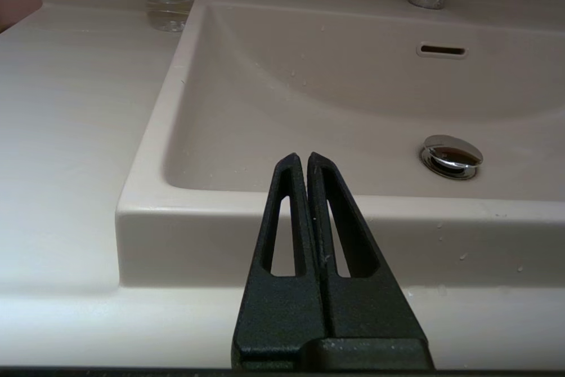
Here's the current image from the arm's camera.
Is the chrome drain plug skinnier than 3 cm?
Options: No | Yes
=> No
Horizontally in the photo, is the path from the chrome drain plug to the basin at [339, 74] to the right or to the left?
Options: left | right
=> left
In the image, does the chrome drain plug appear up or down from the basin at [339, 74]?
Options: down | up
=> down
